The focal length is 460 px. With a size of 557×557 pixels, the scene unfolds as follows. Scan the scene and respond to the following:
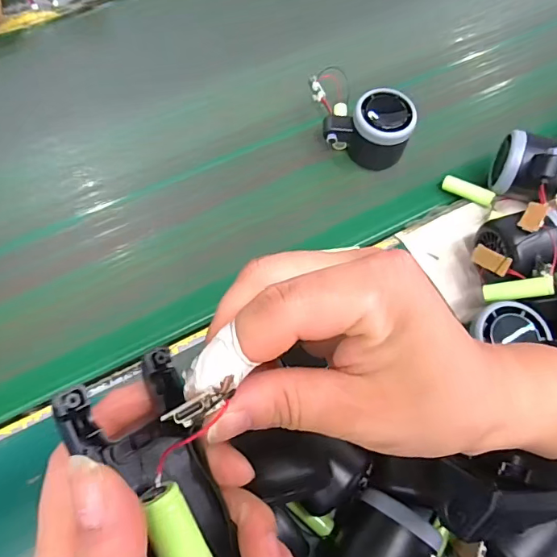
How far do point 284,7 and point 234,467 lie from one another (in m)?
0.551

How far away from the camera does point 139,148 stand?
0.461 m

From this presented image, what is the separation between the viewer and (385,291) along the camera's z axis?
13.2cm

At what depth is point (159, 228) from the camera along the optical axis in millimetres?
445

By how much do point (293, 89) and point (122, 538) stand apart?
1.514 ft

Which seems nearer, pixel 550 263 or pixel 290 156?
pixel 550 263

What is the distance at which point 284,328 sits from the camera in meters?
0.128

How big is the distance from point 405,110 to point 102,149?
0.297 meters

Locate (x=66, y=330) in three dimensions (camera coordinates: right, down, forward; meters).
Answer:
(-0.184, 0.046, 0.403)

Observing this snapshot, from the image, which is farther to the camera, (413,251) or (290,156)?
(290,156)

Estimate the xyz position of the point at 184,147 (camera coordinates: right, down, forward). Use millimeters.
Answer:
(-93, -130, 465)

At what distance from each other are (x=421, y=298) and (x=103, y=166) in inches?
15.79

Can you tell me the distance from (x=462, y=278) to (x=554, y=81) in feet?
0.932

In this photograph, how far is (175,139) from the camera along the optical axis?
0.466 meters

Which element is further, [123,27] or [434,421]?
[123,27]

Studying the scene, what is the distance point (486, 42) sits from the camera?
0.561m

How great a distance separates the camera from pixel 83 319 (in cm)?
41.0

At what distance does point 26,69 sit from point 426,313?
533 millimetres

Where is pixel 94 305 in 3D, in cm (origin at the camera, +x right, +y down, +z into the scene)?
(-16.4, 2.5, 41.6)

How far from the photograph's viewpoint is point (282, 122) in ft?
1.563

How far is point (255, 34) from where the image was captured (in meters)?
0.527

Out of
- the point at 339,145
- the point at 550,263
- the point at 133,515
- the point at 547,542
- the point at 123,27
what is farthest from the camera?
the point at 123,27

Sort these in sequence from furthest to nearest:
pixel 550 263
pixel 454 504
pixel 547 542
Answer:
pixel 550 263 → pixel 547 542 → pixel 454 504
